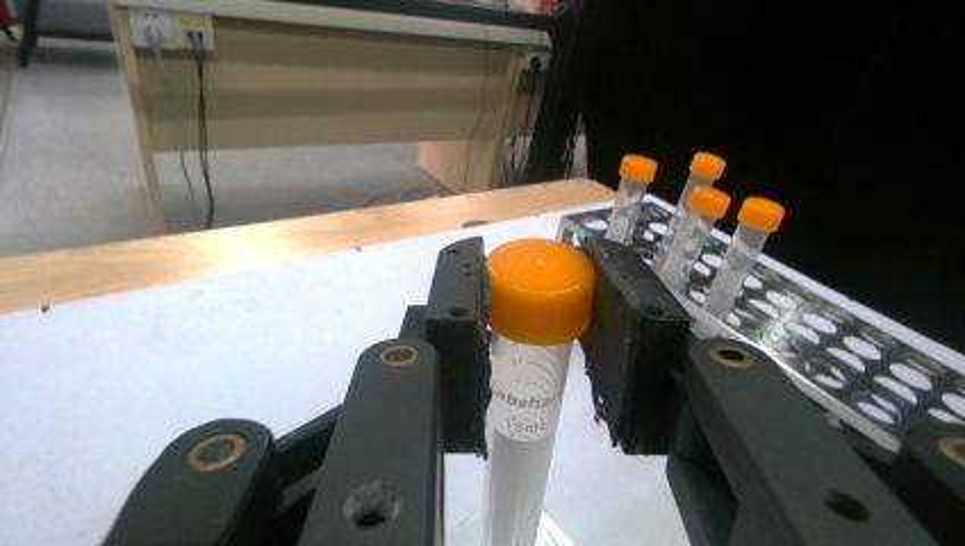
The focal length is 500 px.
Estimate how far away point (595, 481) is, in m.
0.25
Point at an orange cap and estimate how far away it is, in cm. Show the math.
Position in the image: (545, 321)
Opposite edges: (492, 292), (592, 292)
Size in the image = 592 - 492 = 100 px
Physical size: about 1.8 cm
Distance = focal length * physical size / size in the image = 500 * 1.8 / 100 = 9.0 cm
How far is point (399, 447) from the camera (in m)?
0.05
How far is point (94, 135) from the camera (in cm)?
216.7
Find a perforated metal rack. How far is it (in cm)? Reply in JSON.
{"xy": [881, 385], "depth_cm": 23.9}
